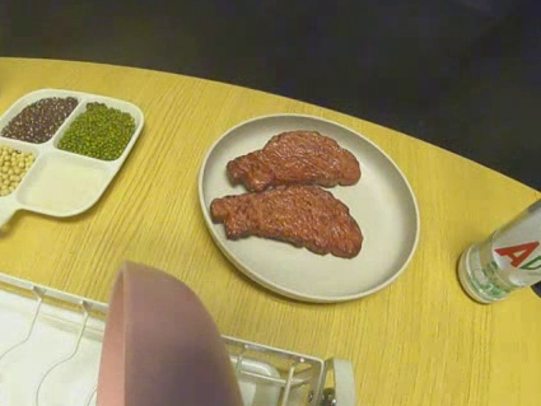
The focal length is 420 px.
Measured point to point, the wooden bench at (463, 372) and the spot at pixel (80, 318) are 13.0 in apart.
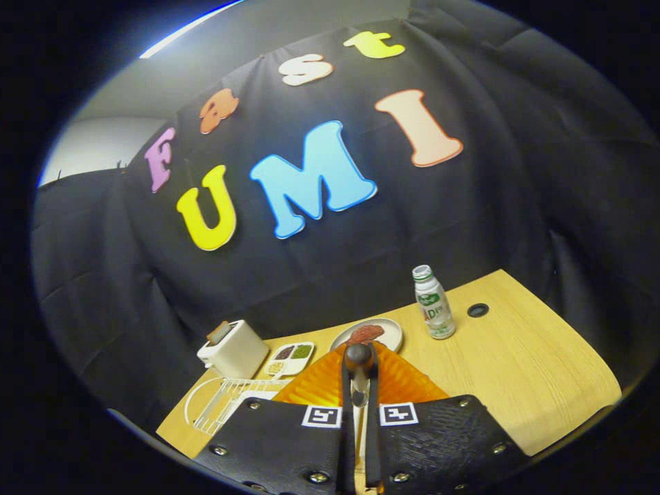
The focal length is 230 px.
Measured point to point, the bottle at (433, 304) and the compartment tray at (290, 359) are 18.0 in apart.
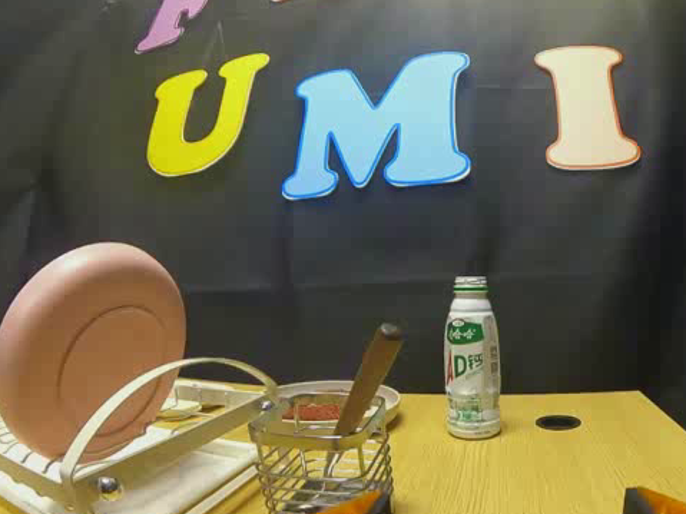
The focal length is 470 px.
Measured point to point, the spot at pixel (656, 162) and the spoon at (364, 382) are 27.0 in apart.
